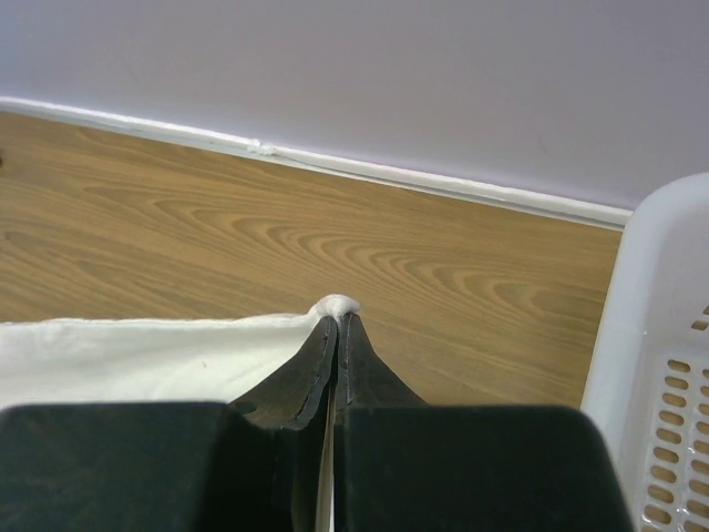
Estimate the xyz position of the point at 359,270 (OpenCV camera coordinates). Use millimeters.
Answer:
(2, 1, 313)

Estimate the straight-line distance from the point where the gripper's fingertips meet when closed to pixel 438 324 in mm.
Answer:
145

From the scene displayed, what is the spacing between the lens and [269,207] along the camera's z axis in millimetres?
360

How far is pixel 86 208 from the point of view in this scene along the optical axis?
0.42m

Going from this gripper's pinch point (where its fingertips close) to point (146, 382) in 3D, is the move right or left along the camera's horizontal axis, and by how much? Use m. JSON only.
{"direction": "left", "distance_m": 0.137}

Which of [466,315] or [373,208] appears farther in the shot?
[373,208]

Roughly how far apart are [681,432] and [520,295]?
0.11 m

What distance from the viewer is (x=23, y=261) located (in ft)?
1.34

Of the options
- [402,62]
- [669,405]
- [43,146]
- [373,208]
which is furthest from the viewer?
[43,146]

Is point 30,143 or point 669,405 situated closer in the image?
point 669,405

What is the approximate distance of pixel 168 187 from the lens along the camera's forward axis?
402 millimetres

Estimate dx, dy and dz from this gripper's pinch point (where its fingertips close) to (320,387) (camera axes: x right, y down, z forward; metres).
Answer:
(-0.002, 0.004, -0.063)

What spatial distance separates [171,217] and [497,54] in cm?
29.2

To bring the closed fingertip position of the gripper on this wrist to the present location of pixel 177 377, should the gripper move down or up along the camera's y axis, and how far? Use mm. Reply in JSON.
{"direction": "down", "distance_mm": 52}

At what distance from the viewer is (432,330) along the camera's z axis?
0.28 metres

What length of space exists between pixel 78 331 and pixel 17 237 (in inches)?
7.35

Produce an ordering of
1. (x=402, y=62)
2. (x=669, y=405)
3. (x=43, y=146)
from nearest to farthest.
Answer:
(x=669, y=405) → (x=402, y=62) → (x=43, y=146)

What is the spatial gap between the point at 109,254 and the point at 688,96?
42.3cm

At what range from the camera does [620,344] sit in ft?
0.51

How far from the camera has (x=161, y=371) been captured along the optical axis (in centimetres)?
29.4

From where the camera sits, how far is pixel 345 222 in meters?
0.34

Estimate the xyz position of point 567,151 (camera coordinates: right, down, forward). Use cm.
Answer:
(13.0, -7.3, 26.8)

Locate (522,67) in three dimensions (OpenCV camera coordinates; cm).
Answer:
(8.8, -10.7, 23.0)

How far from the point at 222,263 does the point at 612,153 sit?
0.921 ft

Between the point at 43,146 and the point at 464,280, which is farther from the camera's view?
the point at 43,146

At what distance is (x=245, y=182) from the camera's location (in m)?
0.38

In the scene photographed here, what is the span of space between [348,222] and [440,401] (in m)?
0.15
